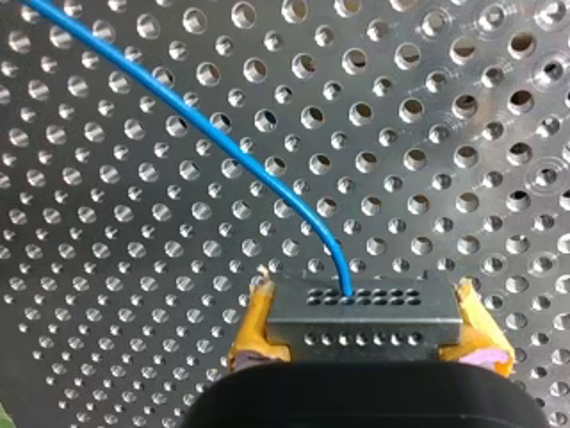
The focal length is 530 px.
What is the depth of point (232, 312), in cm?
27.7
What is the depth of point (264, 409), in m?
0.078
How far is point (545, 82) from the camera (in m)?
0.194
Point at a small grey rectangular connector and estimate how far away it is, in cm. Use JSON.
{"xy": [392, 323], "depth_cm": 11.2}
